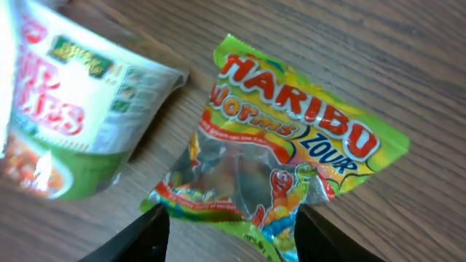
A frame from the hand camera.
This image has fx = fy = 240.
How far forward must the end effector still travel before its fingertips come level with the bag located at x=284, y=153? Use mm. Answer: 63
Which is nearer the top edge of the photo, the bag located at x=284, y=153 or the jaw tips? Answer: the bag located at x=284, y=153
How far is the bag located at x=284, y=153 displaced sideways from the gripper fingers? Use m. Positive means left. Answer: -0.035
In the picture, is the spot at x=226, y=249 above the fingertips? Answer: no
